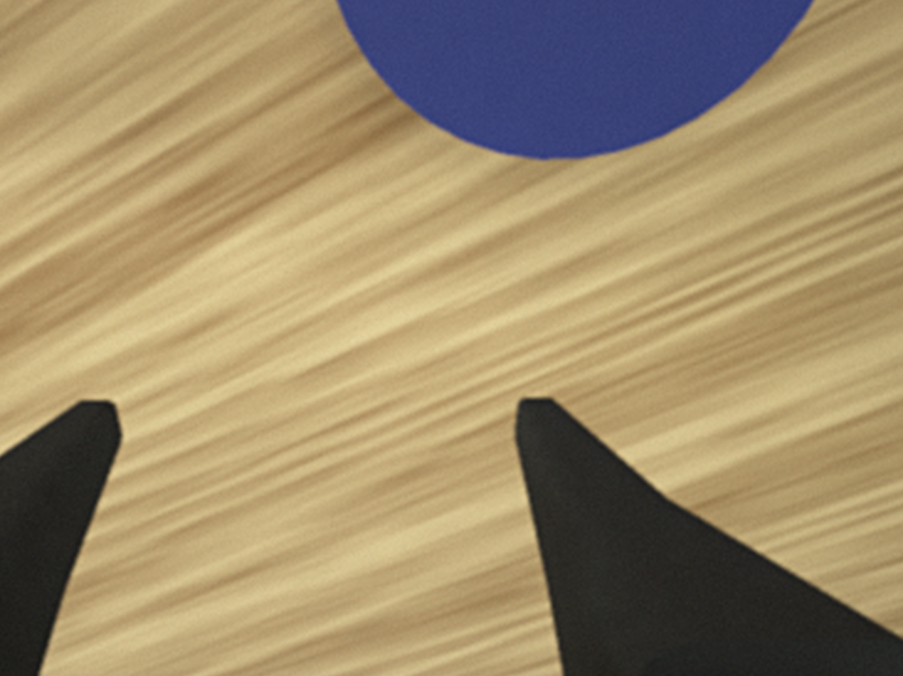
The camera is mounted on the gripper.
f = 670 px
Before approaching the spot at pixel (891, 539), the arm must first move 17.6 cm to the right and 9.8 cm down.
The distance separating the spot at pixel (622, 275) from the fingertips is 9.3 cm.
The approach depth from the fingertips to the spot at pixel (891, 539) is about 5.4 cm.
